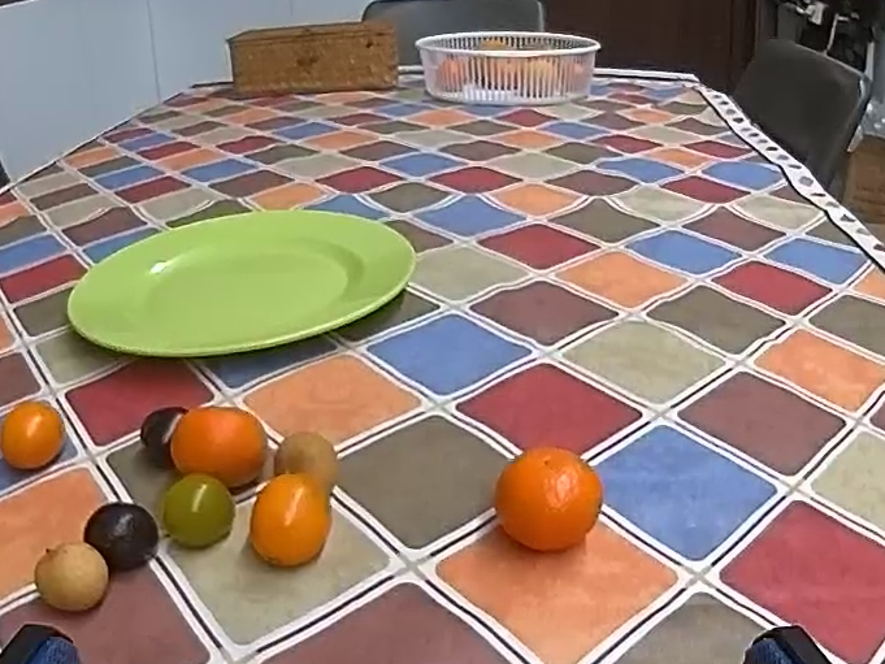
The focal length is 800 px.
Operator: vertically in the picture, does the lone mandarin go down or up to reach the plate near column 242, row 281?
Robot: up
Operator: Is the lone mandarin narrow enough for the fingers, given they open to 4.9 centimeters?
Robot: yes
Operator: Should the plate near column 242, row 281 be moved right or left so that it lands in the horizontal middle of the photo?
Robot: right
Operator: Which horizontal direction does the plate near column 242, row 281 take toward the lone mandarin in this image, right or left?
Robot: right
